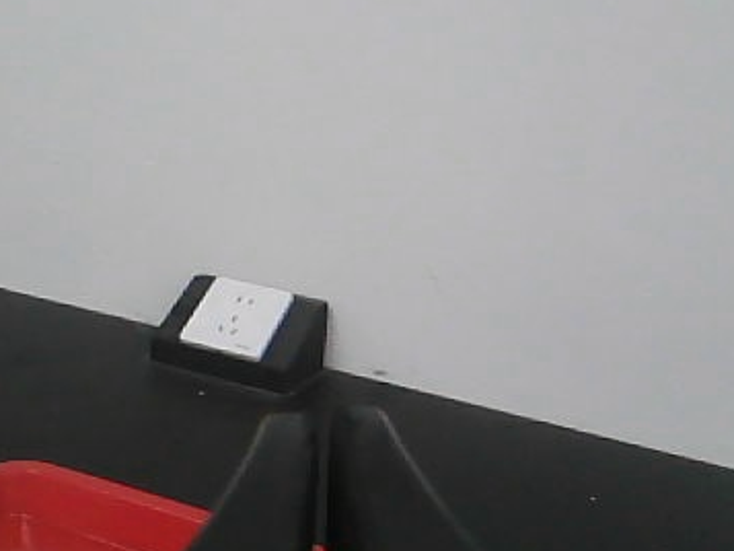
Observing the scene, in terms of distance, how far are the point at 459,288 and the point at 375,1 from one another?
27.3 centimetres

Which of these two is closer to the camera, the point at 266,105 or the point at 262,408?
the point at 262,408

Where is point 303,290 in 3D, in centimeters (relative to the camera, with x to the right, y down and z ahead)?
(-6.3, 1.5, 100.3)

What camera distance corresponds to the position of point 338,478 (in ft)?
0.34

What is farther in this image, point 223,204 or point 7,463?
point 223,204

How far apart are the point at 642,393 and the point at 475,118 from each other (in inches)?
11.07

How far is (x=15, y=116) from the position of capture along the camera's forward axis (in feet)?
3.53

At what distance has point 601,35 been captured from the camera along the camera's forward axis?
33.45 inches

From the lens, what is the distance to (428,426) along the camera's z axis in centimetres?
89.9

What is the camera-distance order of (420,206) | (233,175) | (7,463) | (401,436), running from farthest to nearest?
(233,175) → (420,206) → (401,436) → (7,463)

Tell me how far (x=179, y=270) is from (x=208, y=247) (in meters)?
0.04

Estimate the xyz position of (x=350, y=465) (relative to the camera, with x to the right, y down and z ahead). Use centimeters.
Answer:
(-0.2, 1.9, 10.3)

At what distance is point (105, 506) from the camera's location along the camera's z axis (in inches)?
25.84

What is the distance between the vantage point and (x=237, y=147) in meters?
0.99

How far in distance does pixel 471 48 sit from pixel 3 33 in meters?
0.51

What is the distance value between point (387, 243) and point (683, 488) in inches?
12.96

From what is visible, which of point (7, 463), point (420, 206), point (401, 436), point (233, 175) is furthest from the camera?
point (233, 175)

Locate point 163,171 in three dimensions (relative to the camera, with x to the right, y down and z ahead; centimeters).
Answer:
(-20.8, -10.6, 102.7)

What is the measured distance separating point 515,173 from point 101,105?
43.3cm

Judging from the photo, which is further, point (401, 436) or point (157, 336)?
point (157, 336)

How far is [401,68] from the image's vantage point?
91.3 centimetres

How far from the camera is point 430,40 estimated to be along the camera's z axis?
0.90m

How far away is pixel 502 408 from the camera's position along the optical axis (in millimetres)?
955
